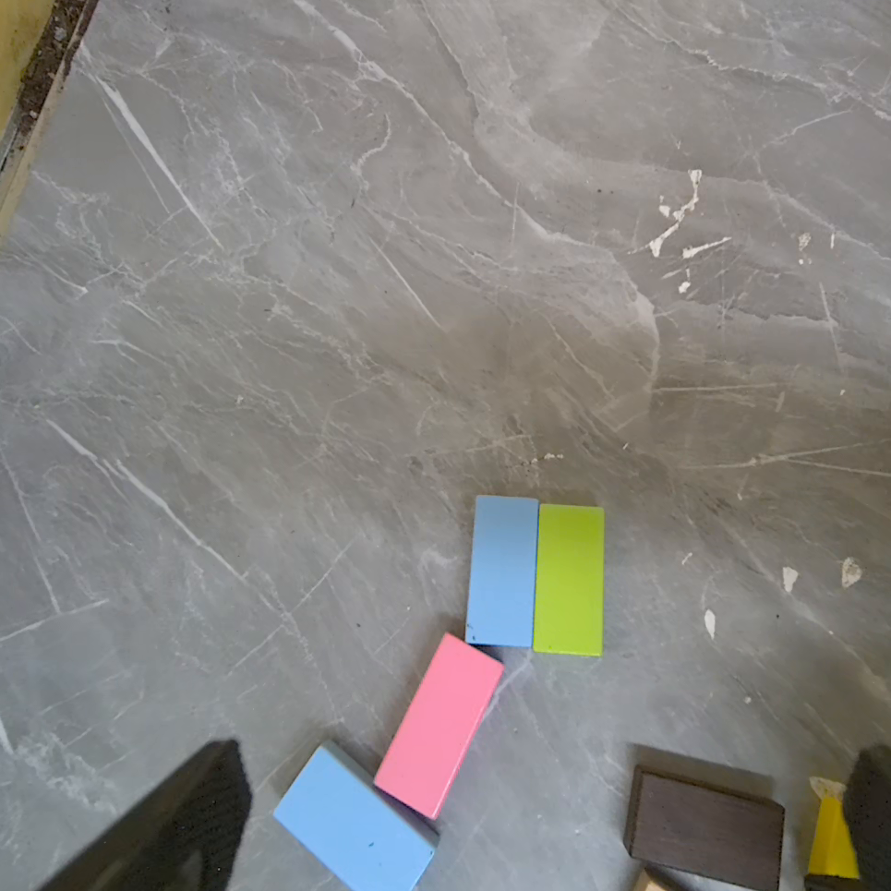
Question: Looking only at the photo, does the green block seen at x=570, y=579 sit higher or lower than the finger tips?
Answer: Higher

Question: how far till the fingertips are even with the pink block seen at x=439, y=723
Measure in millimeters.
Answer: Roughly 113 mm

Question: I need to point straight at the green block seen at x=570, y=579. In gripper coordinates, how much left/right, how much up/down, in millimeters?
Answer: Right by 16 mm, down by 90 mm

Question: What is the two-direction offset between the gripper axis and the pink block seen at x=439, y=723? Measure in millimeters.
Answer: Left by 39 mm, down by 127 mm

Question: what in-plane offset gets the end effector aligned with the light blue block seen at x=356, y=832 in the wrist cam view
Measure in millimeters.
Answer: Left by 69 mm, down by 152 mm

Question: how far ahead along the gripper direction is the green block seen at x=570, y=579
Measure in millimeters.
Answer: Roughly 153 mm

